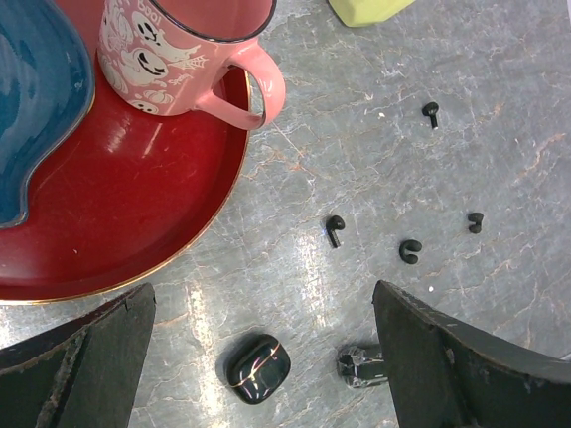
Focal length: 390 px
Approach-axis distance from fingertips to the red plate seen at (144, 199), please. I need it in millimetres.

about 130 mm

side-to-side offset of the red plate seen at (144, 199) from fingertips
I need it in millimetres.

left: 91 mm

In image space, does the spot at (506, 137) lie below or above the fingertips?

above

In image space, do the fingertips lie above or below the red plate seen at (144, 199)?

below

